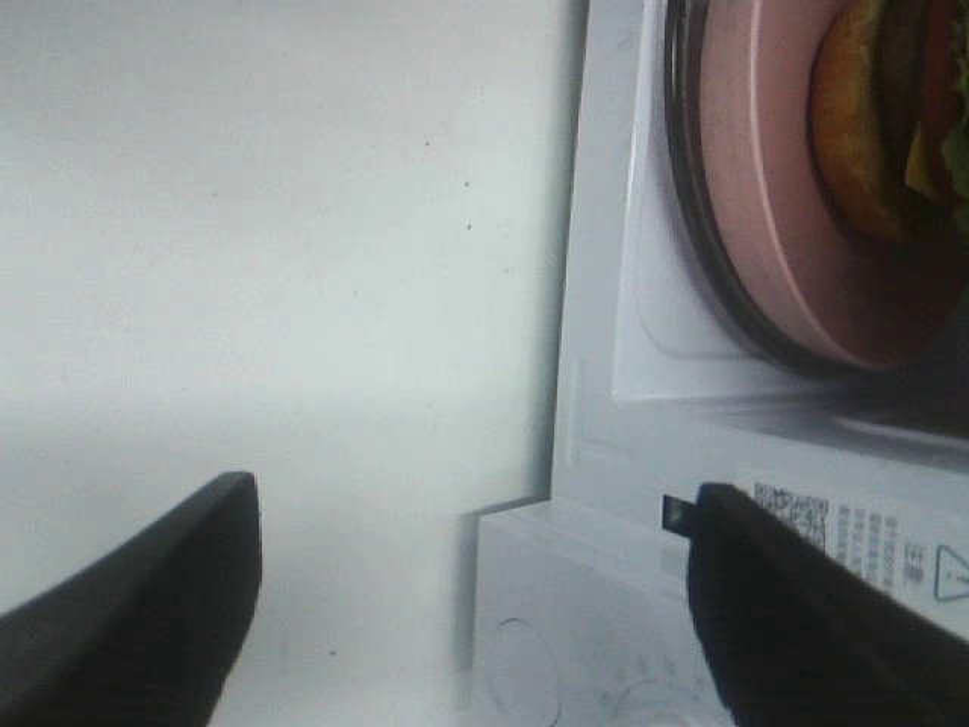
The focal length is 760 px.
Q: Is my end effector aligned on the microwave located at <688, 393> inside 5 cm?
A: No.
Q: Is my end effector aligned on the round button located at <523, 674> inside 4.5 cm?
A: No.
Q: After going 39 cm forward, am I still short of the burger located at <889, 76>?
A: No.
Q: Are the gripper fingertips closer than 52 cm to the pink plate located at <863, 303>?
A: Yes.
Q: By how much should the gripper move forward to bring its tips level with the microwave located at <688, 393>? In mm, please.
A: ~159 mm.
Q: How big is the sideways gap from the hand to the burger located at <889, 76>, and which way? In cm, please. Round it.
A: Right by 15 cm.
